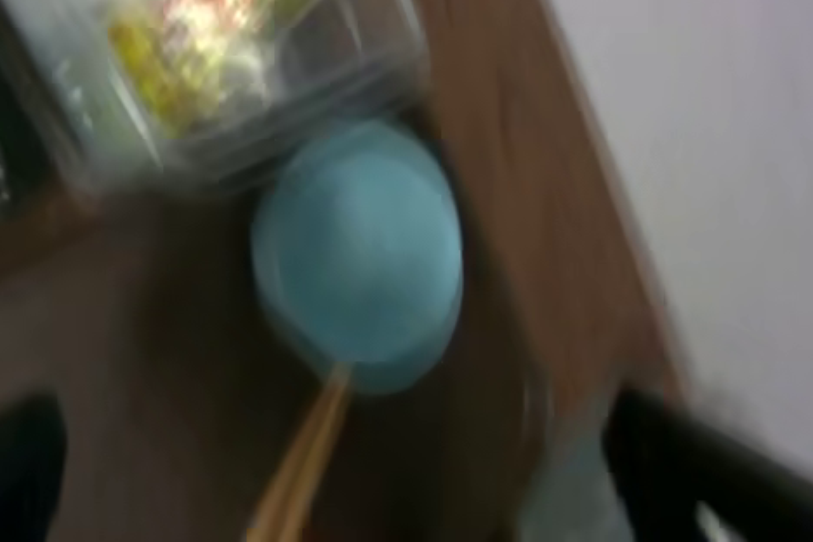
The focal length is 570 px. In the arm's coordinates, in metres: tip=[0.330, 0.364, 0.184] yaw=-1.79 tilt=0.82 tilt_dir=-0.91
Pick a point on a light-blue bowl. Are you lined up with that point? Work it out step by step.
Light-blue bowl: pixel (356, 256)
Spot straight below the gripper: (86, 361)
Error right in the image ≈ 0.114 m
Error up in the image ≈ 0.050 m
Image right, in the arm's axes = (cos(yaw), sin(yaw)) = (cos(-1.79), sin(-1.79)) = (-0.217, -0.976)
Image up, in the arm's axes = (-sin(yaw), cos(yaw)) = (0.976, -0.217)
Move = error right × image right + error up × image up = 0.114 × (-0.217, -0.976) + 0.050 × (0.976, -0.217) = (0.024, -0.122) m
New position = tip + move = (0.330, 0.364) + (0.024, -0.122) = (0.354, 0.242) m
Distance to move = √(0.024² + (-0.122)²) = 0.124 m
Lined up (within 0.02 m)? 0.124 ≥ 0.02, so no
